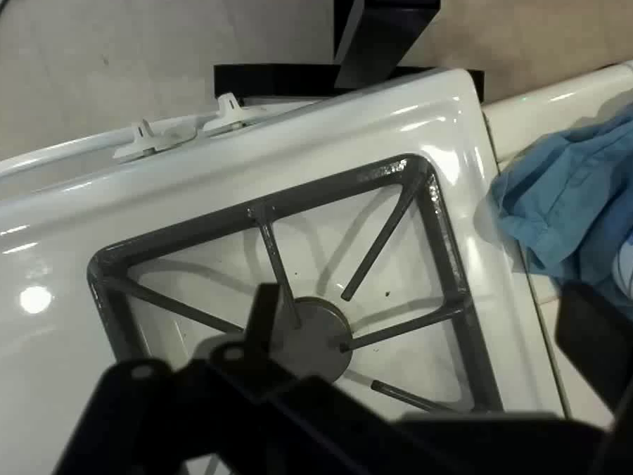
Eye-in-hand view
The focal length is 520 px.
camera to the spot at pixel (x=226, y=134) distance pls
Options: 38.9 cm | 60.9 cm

38.9 cm

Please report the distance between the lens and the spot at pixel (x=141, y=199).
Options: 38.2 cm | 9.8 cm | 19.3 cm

38.2 cm

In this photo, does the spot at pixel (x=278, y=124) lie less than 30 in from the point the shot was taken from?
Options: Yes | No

Yes

